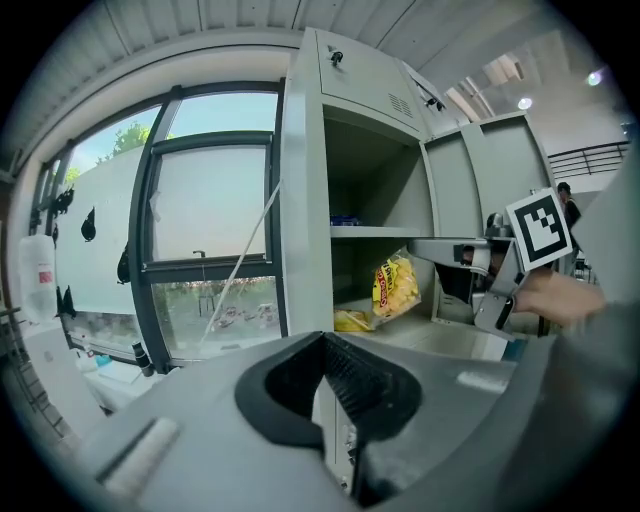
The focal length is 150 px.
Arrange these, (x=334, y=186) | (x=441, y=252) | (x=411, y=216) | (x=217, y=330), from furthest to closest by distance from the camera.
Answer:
(x=217, y=330)
(x=334, y=186)
(x=411, y=216)
(x=441, y=252)

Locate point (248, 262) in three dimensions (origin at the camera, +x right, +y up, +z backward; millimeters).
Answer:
(-410, -26, -796)

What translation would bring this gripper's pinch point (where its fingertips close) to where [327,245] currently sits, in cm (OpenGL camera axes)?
(0.0, 7.0, -8.4)

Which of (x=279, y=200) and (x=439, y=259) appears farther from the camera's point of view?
(x=279, y=200)

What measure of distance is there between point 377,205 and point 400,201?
0.344 feet

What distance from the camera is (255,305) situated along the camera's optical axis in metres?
1.092

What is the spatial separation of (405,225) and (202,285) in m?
1.065

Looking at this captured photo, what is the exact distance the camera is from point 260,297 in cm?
107.4

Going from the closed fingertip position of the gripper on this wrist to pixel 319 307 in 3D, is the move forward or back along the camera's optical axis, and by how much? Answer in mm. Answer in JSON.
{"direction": "forward", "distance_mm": 81}

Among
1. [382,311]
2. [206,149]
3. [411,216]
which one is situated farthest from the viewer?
[206,149]

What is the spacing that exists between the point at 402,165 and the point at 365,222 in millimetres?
243

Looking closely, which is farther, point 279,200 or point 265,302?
point 265,302

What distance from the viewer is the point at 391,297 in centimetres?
21.0

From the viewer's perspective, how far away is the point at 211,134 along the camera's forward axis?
683mm

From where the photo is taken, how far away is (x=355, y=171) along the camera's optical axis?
0.467 meters

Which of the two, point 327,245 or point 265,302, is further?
point 265,302

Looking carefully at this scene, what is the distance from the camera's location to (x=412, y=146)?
28.2 cm

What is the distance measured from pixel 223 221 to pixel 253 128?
0.689 m

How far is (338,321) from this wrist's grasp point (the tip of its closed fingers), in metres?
0.192

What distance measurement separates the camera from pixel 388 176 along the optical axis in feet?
1.338

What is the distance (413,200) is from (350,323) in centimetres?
33.4

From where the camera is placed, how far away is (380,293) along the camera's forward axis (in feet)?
0.735

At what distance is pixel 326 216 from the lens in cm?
19.2

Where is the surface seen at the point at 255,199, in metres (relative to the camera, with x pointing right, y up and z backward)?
(-0.398, 0.353, -0.831)

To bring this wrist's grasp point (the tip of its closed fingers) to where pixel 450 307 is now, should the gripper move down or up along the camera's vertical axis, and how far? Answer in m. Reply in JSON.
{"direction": "down", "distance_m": 0.054}

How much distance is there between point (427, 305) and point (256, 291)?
1.060 meters

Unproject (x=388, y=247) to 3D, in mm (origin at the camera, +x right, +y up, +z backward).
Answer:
(207, 33, -445)
